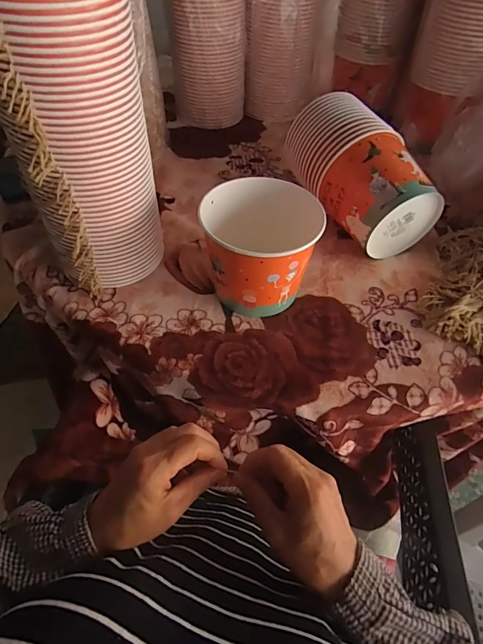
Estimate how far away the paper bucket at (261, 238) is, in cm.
55.4
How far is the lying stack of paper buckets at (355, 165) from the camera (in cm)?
64.9
